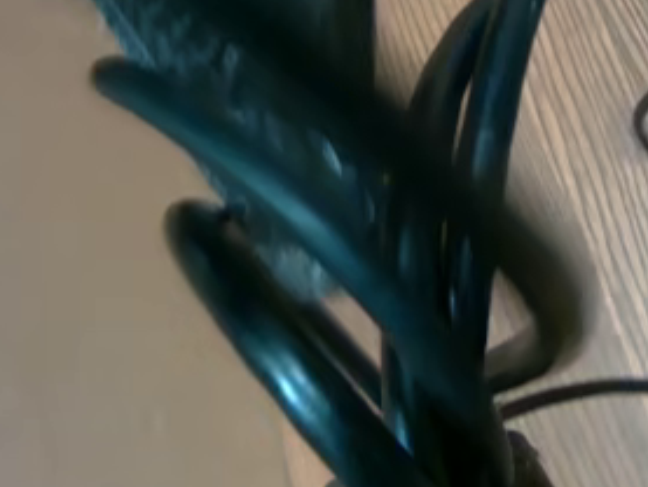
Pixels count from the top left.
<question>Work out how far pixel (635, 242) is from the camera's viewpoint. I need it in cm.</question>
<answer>About 39.9 cm from the camera.</answer>
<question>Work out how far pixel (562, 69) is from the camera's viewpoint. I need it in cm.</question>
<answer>About 44.5 cm from the camera.</answer>
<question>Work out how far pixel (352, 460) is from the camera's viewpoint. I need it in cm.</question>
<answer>About 6.9 cm from the camera.</answer>
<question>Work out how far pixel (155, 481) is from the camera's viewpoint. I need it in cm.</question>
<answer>About 64.0 cm from the camera.</answer>
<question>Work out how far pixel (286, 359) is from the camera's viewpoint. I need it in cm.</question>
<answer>About 6.8 cm from the camera.</answer>
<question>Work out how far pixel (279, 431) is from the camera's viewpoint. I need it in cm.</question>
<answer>About 70.8 cm from the camera.</answer>
